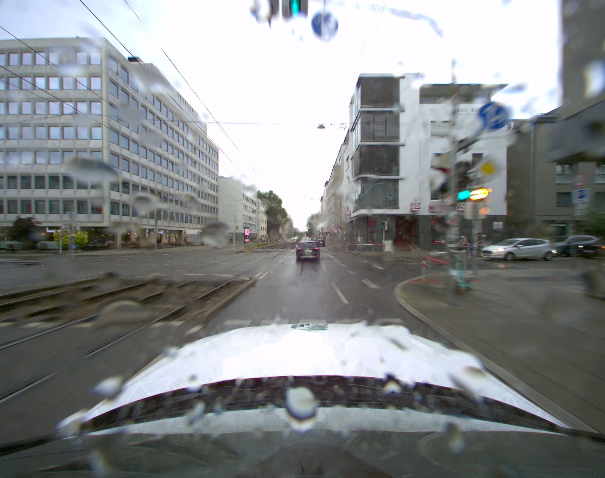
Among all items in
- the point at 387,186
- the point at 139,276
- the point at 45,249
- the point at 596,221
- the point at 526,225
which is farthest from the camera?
the point at 45,249

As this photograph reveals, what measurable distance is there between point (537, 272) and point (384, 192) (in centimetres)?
1452

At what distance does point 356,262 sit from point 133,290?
11.7m

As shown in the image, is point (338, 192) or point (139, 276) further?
point (338, 192)

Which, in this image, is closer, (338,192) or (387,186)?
(387,186)

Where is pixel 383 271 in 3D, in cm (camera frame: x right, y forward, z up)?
(358, 1059, -158)

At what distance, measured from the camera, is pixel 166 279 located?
8910mm

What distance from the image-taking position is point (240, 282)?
8624mm

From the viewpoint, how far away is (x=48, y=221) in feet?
100

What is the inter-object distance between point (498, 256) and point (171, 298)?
18.1 m

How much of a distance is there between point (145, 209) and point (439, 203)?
4356 cm

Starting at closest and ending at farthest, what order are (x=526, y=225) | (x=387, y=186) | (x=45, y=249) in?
(x=387, y=186), (x=526, y=225), (x=45, y=249)

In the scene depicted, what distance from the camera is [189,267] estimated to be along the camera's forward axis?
1291 centimetres

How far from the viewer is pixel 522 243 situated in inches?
582

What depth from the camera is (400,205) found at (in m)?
22.2

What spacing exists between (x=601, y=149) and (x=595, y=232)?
2224 millimetres

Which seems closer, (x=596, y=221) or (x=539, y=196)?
(x=596, y=221)

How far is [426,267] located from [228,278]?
7386 millimetres

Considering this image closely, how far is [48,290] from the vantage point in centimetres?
723

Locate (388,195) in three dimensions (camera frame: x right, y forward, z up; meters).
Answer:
(8.14, 22.46, 4.11)

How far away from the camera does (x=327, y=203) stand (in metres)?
70.7

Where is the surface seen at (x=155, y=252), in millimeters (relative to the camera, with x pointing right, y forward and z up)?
(-19761, 29523, -1909)

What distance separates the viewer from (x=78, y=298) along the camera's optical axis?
6.95 m
